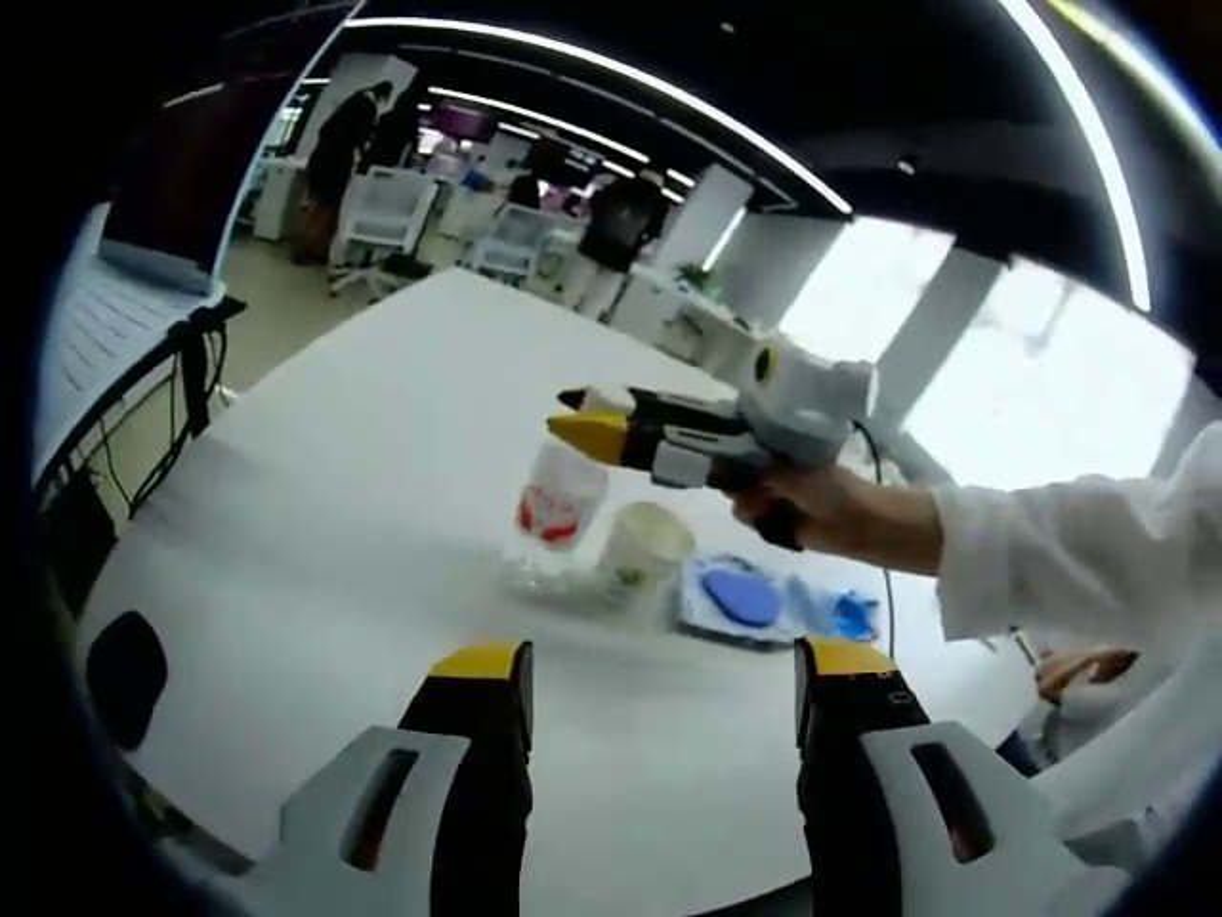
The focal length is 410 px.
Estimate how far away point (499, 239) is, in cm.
219.9
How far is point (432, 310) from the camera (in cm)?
63.5
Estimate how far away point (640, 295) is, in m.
2.95
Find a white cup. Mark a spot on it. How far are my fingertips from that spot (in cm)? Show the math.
Where the fingertips would meet: at (642, 628), depth ≈ 12.4 cm
White cup: at (646, 549), depth ≈ 30.7 cm
Ahead = object depth - fingertip depth = 30.7 - 12.4 = 18.3 cm
Right of the fingertips ≈ -0.1 cm
Down from the fingertips ≈ 0.9 cm
Distance = √(ahead² + right² + down²) = √(18.3² + (-0.1)² + 0.9²) = 18.3 cm
